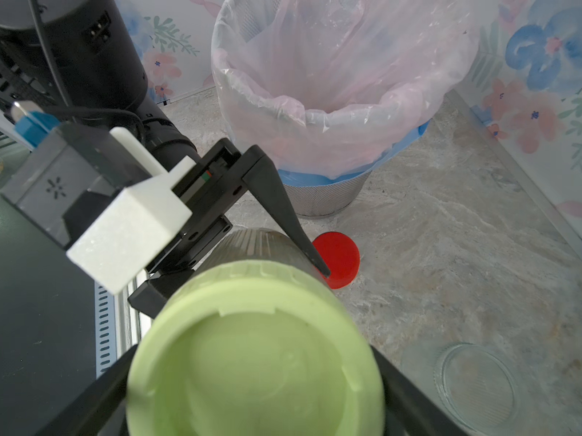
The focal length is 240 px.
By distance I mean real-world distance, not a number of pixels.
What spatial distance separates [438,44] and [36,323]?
74.5 centimetres

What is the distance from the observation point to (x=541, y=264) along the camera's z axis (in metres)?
0.47

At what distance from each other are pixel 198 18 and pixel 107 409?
2.290 feet

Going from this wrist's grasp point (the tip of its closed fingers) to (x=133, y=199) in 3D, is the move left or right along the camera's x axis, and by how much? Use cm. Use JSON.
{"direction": "left", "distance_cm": 3.4}

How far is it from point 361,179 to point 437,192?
0.621 feet

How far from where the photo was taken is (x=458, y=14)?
0.26 meters

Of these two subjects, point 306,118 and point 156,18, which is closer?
point 306,118

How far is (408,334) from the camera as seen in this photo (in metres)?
0.43

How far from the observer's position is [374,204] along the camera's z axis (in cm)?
50.8

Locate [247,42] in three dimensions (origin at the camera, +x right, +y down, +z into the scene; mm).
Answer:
(-57, -209, 307)

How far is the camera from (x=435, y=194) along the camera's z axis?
516mm

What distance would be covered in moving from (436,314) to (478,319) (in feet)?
0.20

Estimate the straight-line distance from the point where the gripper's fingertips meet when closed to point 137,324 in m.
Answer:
0.45

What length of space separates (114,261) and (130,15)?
0.66 metres

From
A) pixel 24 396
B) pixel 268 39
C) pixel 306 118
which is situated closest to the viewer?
pixel 306 118

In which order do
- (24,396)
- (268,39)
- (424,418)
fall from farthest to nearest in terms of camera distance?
(24,396) → (268,39) → (424,418)

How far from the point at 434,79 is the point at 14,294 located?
76.9 centimetres

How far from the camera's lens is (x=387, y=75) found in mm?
351

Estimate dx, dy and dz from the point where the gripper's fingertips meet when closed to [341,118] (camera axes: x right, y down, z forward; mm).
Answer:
(56, -133, 131)

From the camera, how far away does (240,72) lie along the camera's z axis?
24.0 cm

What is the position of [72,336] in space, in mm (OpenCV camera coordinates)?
(-413, 210, 406)

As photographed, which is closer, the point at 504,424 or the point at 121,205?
the point at 121,205

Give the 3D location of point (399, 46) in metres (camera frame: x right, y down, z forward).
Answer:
(0.133, -0.201, 0.331)

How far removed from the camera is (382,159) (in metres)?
0.32

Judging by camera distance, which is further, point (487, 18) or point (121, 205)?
point (487, 18)

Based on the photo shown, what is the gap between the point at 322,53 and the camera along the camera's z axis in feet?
1.31

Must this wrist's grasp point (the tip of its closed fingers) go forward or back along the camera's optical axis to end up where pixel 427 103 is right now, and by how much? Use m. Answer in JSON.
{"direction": "forward", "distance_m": 0.136}
